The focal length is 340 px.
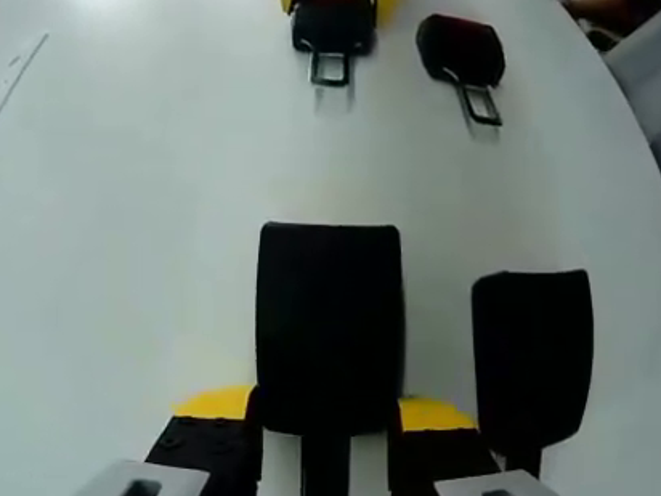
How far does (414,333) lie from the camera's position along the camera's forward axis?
0.450ft

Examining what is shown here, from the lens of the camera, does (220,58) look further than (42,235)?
Yes

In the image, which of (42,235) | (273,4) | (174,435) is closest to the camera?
(174,435)

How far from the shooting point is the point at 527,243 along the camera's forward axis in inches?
6.04

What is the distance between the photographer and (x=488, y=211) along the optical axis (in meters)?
0.157

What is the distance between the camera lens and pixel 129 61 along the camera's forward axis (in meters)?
0.178

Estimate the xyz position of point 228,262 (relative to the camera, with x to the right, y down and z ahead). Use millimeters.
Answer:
(-44, 7, 141)

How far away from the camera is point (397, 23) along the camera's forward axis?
7.87 inches

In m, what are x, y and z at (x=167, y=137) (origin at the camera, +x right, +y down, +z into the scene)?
(-0.087, -0.058, 0.159)

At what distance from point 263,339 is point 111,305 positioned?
84 mm

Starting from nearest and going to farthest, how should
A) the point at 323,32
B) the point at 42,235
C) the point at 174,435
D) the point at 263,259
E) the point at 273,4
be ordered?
the point at 174,435 → the point at 263,259 → the point at 42,235 → the point at 323,32 → the point at 273,4

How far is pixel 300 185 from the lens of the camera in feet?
0.507

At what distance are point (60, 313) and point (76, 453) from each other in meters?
0.070

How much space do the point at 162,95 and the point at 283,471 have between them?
0.672 ft

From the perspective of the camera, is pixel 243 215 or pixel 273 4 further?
pixel 273 4

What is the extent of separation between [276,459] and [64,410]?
4.09 inches

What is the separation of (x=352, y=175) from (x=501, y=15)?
23.1 cm

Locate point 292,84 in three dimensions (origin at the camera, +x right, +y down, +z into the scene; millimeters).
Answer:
(-21, -92, 174)

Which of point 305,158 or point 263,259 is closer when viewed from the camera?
point 263,259

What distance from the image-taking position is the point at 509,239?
0.503ft

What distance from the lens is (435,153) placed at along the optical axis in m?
0.165

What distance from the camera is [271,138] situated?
162 millimetres

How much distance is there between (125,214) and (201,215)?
0.041 m
